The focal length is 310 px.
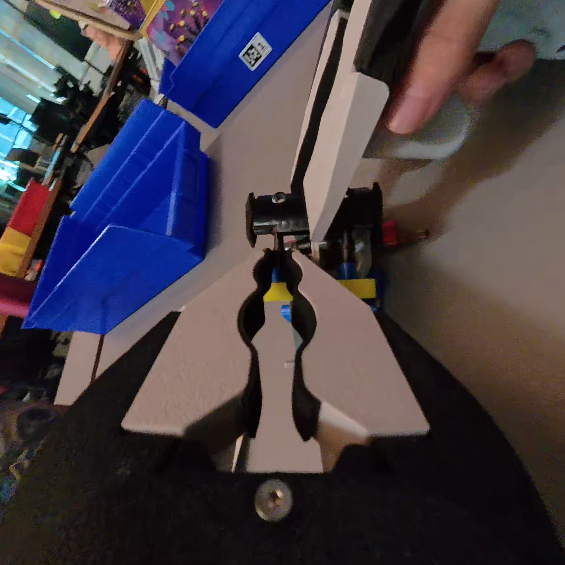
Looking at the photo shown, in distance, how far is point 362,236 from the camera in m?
0.148

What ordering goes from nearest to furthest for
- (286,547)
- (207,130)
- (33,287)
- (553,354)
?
(286,547), (553,354), (33,287), (207,130)

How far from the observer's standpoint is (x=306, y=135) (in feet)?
0.529

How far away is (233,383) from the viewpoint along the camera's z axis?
7.3cm

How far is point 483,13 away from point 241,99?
0.481 meters

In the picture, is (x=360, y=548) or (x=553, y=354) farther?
(x=553, y=354)

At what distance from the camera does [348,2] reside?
0.481 ft

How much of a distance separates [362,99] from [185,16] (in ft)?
1.589

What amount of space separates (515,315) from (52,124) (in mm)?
4217

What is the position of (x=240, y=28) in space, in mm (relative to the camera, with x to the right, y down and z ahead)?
(-59, -348, 429)

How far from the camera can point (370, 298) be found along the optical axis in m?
0.149

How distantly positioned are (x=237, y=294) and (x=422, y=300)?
111 mm

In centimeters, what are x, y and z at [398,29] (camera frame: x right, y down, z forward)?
(3.7, -8.0, 10.1)

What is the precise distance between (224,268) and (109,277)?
0.462 feet

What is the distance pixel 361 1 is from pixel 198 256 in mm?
271

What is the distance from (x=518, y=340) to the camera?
13.5 centimetres

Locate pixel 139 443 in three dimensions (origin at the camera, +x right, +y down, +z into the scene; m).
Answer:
(-0.029, 0.032, 0.061)

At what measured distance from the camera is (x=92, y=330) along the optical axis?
46.5 cm

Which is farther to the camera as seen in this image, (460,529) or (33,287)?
(33,287)

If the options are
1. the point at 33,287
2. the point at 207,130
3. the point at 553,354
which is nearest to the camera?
the point at 553,354

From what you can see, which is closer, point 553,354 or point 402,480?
point 402,480

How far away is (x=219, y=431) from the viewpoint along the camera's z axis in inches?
2.64

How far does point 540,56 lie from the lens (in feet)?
0.475
